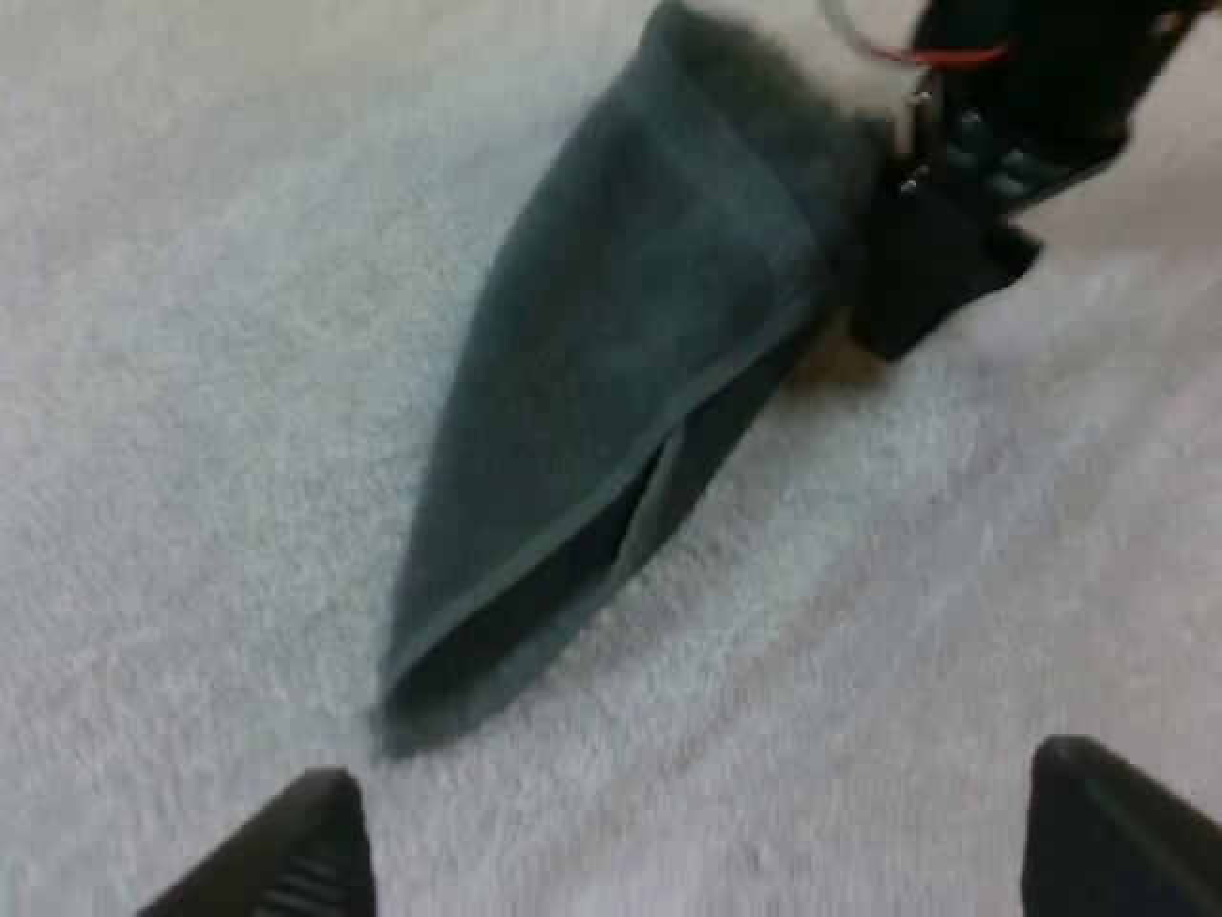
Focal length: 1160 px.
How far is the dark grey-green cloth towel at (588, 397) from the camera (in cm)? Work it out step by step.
Real span ≈ 21.8 cm
Endpoints: (382, 703), (803, 80)
Span in pixels = √((803 - 382)² + (703 - 80)²) = 752 px
Depth = focal length × real span / span in pixels = 1160 × 21.8 / 752 = 33.6 cm
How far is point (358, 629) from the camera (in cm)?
30.7
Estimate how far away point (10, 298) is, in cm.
33.1
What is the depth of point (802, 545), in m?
0.348
